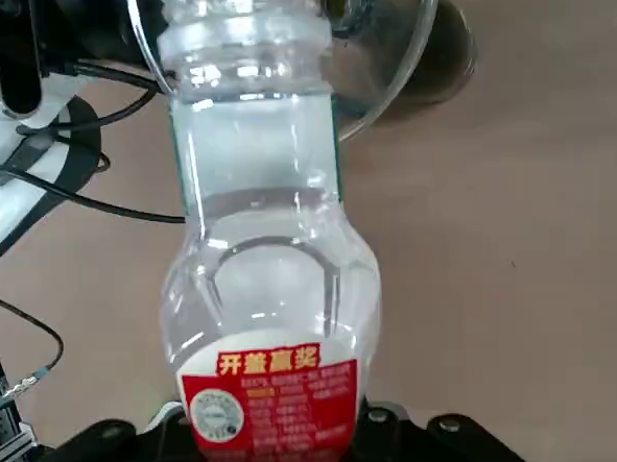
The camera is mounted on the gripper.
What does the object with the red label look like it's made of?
Clear plastic

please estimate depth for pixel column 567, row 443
49.7 centimetres

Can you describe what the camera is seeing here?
A clear bottle with a red and white label fills the middle of the view, above a plain brownish surface. Behind its top is a round, see-through object, and black cables and white and black equipment are on the left. Dark gripper parts show along the bottom edge.

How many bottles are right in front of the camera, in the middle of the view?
One bottle

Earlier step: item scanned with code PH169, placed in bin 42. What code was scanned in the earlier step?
The code scanned was PH169.

